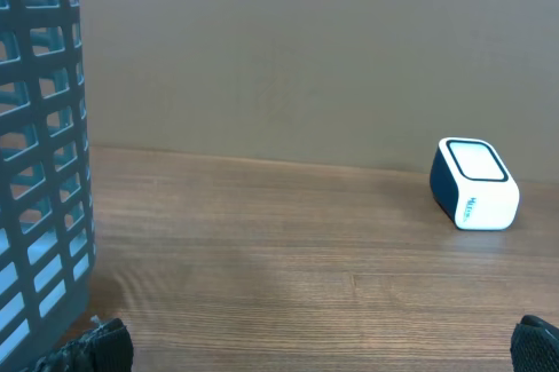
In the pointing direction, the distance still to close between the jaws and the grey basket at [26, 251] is 4.2 inches.
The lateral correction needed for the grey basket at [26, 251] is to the left.
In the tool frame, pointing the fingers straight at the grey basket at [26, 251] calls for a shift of 6.7 inches left and 1.7 inches down.
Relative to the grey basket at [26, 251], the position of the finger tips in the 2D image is lower.
